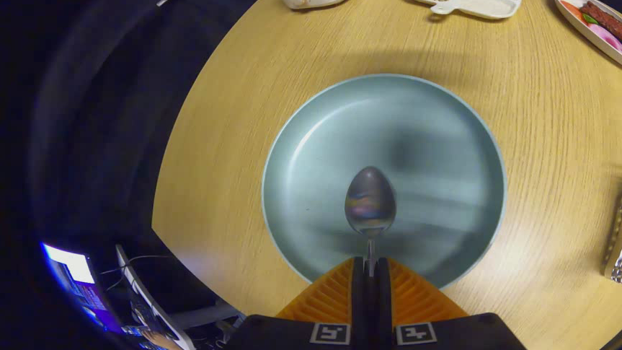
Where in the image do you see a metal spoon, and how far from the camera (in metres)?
(370, 202), 0.143 metres

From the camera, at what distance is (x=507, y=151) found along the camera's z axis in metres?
0.14

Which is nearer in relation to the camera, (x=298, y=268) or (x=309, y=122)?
(x=298, y=268)

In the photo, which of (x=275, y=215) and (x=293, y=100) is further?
(x=293, y=100)

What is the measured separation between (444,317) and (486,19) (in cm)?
33.5

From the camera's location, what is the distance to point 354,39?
0.804ft

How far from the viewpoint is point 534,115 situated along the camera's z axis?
0.13m

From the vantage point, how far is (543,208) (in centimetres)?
11.7

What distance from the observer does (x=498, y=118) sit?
0.15 meters

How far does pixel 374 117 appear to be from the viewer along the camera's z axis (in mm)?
198

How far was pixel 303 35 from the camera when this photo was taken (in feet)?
0.96

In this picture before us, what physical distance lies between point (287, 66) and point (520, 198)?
315 millimetres

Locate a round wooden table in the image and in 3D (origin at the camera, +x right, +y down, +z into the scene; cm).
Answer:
[555, 131], at (20.5, -4.4, 11.8)

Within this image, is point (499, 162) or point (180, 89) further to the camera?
point (180, 89)

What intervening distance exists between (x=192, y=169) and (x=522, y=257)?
0.42 m

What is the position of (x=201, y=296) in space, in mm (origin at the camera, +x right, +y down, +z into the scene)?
(-518, 581, 809)

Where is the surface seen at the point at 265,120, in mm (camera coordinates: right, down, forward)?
(-58, -74, 279)

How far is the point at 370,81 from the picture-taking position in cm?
18.5

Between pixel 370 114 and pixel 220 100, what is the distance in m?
0.26

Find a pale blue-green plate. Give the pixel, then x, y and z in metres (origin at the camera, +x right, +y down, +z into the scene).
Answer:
(311, 138), at (-0.001, -0.039, 0.223)
